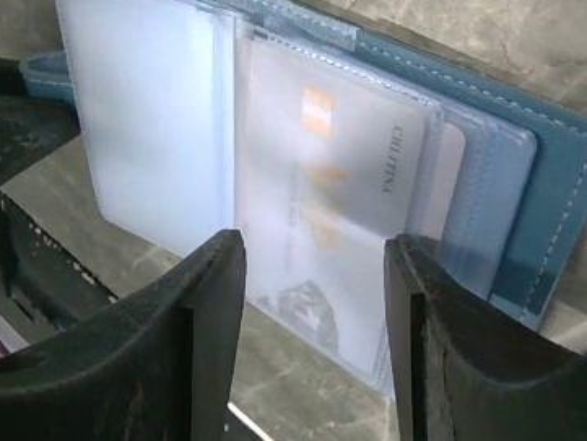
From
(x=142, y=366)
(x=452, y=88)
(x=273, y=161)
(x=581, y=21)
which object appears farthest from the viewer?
(x=273, y=161)

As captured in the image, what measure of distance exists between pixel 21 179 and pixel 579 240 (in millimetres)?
269

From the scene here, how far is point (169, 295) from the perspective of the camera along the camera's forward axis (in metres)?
0.104

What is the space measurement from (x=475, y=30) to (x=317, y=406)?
154mm

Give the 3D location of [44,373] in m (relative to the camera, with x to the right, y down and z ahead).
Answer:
(-0.027, 0.016, 0.072)

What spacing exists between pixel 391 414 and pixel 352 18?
12.6 centimetres

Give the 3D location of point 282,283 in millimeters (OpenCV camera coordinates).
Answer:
(-3, 18, 189)

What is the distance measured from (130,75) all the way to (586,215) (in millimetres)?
127

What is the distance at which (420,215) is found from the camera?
14.6 cm

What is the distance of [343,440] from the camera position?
23.2cm

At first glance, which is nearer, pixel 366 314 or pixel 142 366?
pixel 142 366

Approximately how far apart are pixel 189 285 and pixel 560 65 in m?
0.078

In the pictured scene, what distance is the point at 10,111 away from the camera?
193mm

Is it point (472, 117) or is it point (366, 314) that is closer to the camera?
point (472, 117)

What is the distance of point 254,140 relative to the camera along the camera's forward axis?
167 mm

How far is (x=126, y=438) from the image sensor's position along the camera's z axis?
0.070 meters

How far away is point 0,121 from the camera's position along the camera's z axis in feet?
0.632

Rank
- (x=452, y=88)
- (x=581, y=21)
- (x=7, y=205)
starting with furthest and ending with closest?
(x=7, y=205) > (x=452, y=88) > (x=581, y=21)

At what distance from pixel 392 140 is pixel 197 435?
0.073 meters

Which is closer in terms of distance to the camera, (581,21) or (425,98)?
(581,21)

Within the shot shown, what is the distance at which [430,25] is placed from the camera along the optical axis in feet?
0.420

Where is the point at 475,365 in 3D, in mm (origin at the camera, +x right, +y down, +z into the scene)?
(20, 16, 71)

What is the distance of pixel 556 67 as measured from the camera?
0.115 m
